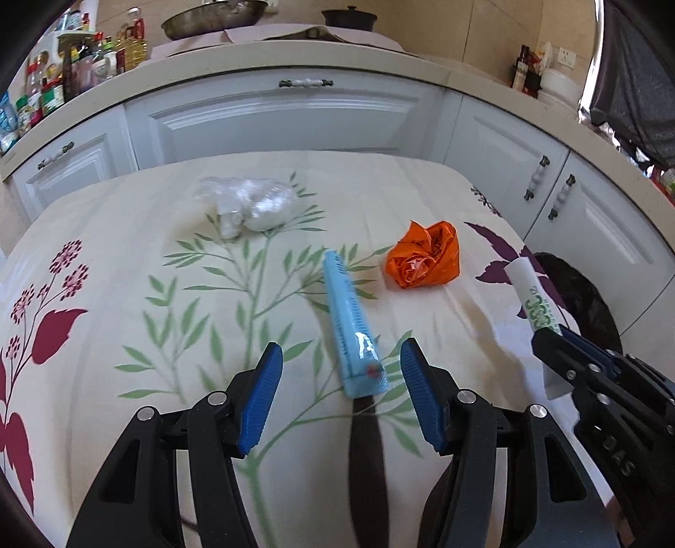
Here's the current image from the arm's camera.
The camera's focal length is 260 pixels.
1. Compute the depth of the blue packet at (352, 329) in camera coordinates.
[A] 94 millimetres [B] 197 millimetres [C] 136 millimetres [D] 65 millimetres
C
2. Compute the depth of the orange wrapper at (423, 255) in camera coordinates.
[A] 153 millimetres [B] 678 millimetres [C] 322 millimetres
A
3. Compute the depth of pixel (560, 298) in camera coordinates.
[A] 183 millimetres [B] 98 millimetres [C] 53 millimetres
A
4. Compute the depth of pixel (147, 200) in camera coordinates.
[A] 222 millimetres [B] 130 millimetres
A
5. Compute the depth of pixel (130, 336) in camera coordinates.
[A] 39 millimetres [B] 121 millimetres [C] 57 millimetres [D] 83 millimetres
B
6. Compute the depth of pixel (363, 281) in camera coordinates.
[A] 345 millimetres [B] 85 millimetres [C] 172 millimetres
C
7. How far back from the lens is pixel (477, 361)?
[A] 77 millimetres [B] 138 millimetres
B
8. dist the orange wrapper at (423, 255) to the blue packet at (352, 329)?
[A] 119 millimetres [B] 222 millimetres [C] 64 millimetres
C
